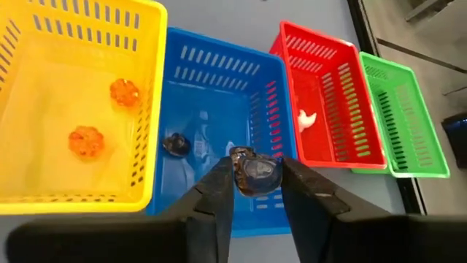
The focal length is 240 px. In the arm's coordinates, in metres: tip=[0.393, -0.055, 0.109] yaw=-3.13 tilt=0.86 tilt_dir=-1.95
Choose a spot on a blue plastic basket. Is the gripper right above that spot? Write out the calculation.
Blue plastic basket: pixel (218, 80)
Where the gripper would land: (255, 172)
Error right in the image: about 0.014 m, ignoring height (the point only appears left of the landing spot because of the viewpoint)
Error up in the image: about 0.117 m
Image right, in the arm's axes = (cos(yaw), sin(yaw)) = (cos(-3.13), sin(-3.13)) = (-1.000, -0.012)
Image up, in the arm's axes = (-sin(yaw), cos(yaw)) = (0.012, -1.000)
Move = error right * image right + error up * image up = 0.014 * (-1.000, -0.012) + 0.117 * (0.012, -1.000) = (-0.013, -0.117) m
Target = tip + move = (0.393, -0.055) + (-0.013, -0.117) = (0.380, -0.172) m
Distance to move = sqrt((-0.013)^2 + (-0.117)^2) = 0.118 m
Lined up (within 0.02 m)? 0.118 >= 0.02, so no
